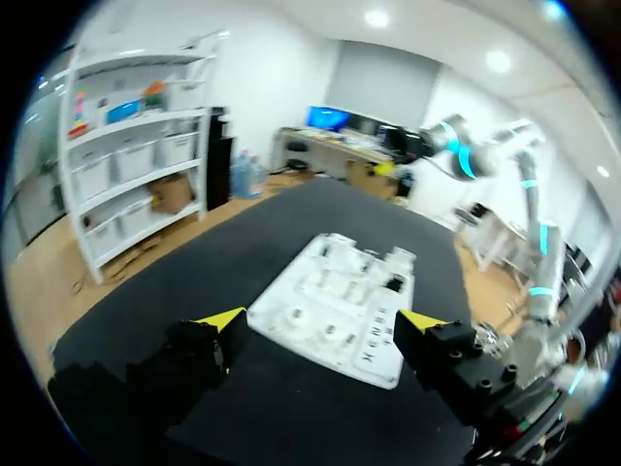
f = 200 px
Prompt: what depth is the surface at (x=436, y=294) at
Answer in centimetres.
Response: approx. 42.6 cm

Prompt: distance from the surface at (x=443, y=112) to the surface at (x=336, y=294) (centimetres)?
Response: approx. 326.2 cm

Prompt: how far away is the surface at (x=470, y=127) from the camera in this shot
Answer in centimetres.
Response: approx. 42.2 cm

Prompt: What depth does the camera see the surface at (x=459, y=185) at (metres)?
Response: approx. 2.511 m

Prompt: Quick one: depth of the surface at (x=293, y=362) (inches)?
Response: approx. 9.5 in

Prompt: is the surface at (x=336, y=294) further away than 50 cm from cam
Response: no

